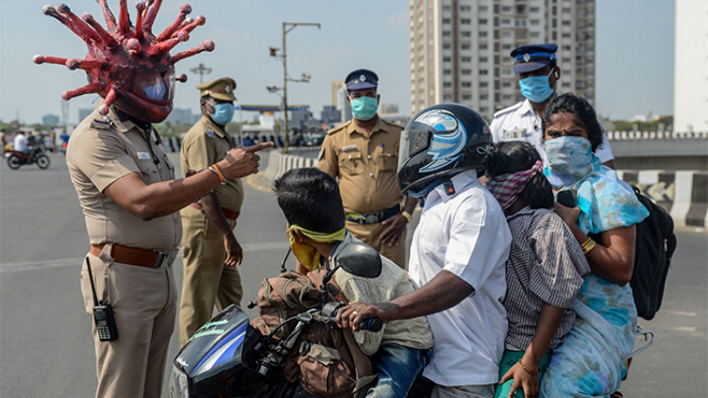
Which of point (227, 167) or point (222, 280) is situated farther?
point (222, 280)

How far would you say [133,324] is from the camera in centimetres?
281

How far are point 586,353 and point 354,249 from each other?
38.2 inches

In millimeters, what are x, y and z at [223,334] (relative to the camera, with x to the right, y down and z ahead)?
(-421, 436, 2008)

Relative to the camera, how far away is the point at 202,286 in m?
4.70

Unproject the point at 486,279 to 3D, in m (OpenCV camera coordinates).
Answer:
(0.45, 0.28, 2.13)

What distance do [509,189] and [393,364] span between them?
761mm

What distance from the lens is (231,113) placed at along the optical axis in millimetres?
5145

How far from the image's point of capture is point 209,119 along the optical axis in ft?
16.5

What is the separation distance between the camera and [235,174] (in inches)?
104

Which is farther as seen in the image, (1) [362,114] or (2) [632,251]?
(1) [362,114]

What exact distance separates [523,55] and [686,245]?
225 inches

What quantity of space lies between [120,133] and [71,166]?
0.84 ft

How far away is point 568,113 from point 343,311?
1.38 meters

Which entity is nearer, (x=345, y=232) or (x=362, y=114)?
(x=345, y=232)

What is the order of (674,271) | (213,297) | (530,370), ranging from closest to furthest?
(530,370) → (213,297) → (674,271)

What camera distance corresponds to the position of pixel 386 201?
480cm

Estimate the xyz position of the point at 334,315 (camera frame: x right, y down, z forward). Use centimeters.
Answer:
(-6, 35, 189)

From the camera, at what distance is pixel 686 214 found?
10055mm

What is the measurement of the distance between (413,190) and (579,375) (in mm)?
862

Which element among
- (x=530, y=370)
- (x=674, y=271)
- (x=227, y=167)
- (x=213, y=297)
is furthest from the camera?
(x=674, y=271)

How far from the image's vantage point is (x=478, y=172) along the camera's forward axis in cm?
227

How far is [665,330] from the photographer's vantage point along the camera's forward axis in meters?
5.36
